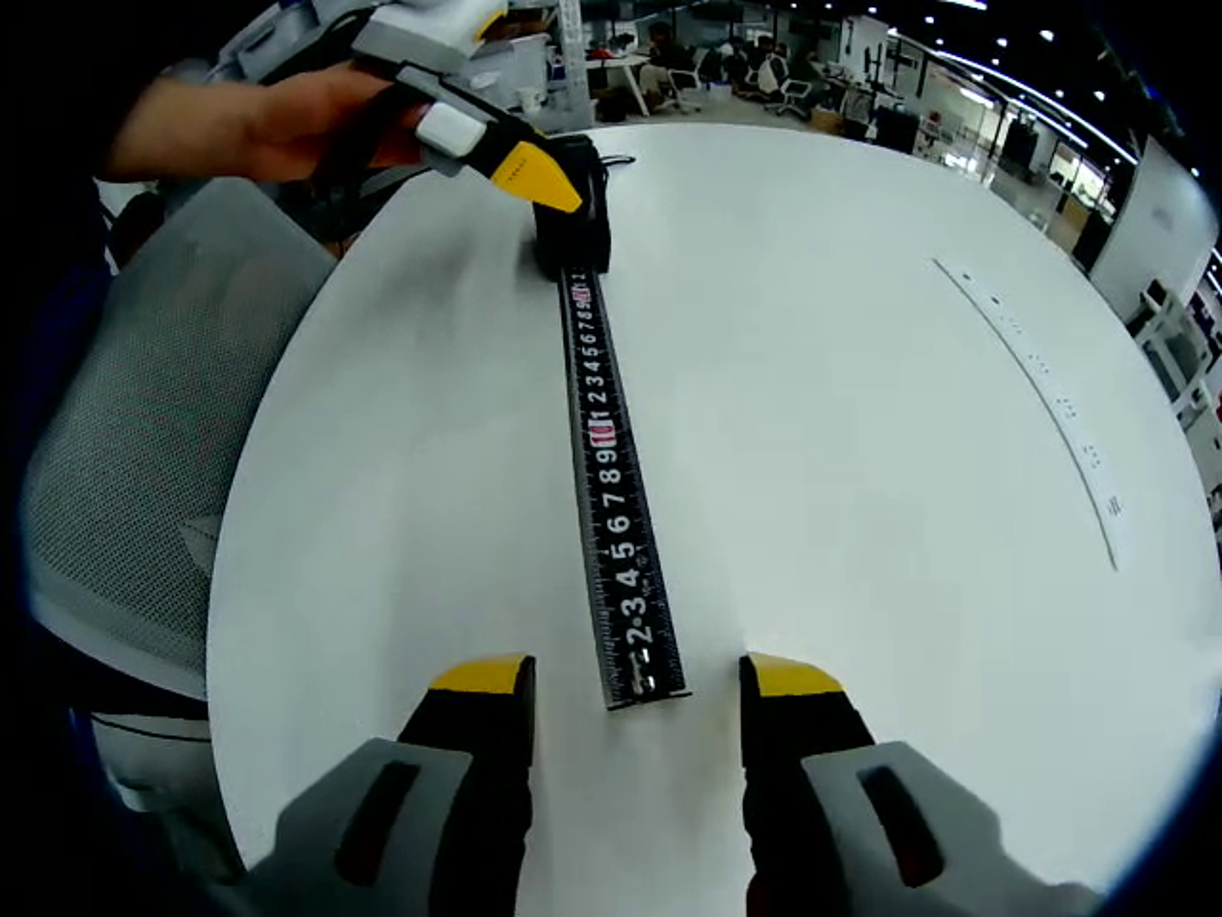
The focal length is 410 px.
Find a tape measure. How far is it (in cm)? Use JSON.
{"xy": [634, 631], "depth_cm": 12.0}
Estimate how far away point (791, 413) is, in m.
0.178
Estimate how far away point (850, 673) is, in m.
0.121
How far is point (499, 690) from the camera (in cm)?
8.5
